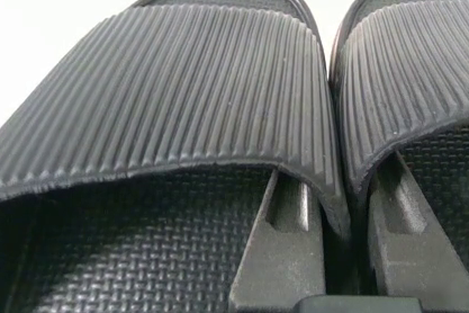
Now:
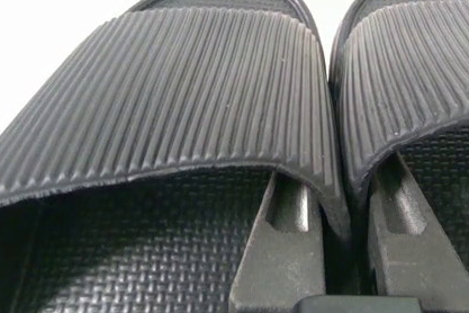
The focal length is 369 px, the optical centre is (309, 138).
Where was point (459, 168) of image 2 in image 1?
moved
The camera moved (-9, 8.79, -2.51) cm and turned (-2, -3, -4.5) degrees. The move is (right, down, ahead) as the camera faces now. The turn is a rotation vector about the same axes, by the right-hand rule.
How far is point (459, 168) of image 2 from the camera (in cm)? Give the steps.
Same point in image 1: it moved, so can't triangulate
Depth: about 10.8 cm
